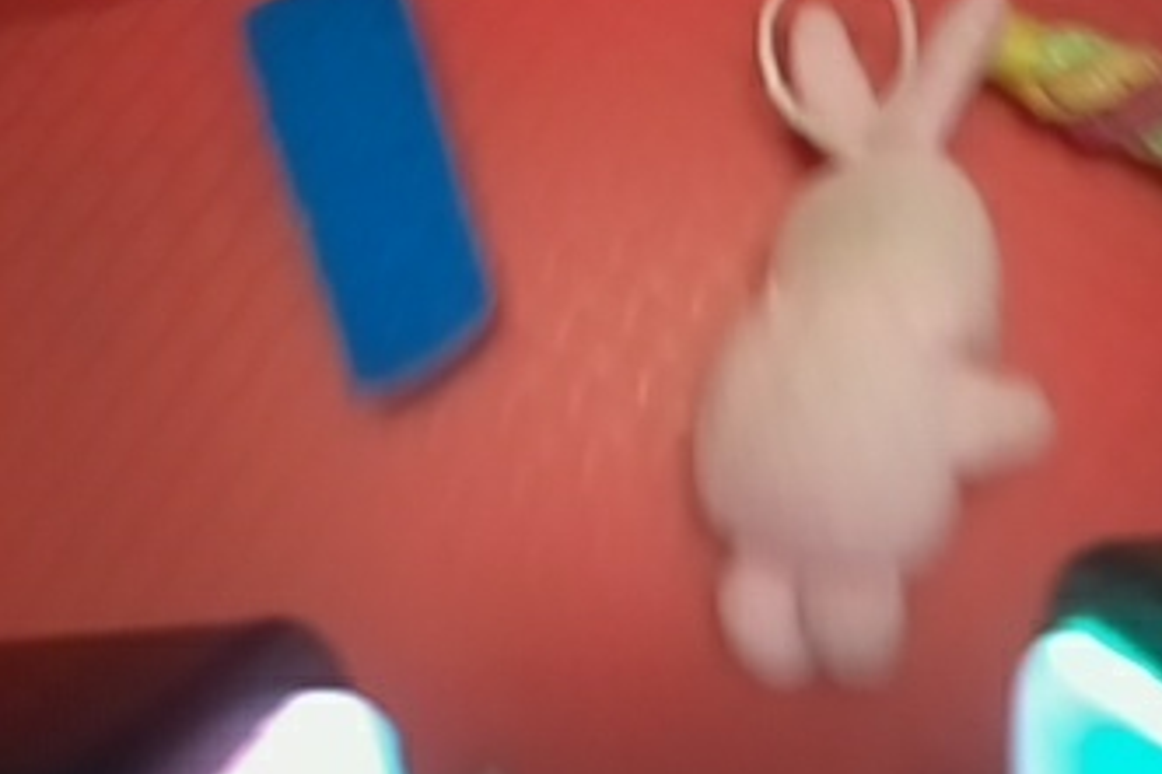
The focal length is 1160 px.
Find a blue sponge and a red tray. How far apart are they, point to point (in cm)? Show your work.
Blue sponge: at (337, 57), depth ≈ 19.0 cm
Red tray: at (1, 369), depth ≈ 18.7 cm
Gap across the image ≈ 7.6 cm
Depth gap = 19.0 − 18.7 = 0.3 cm
Total distance = √(gap across the image² + depth gap²) = √(7.6² + 0.3²) = 7.6 cm
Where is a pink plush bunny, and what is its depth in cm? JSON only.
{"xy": [859, 397], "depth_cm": 15.6}
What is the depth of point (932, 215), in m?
0.161
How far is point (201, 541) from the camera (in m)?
0.183
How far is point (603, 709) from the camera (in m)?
0.180
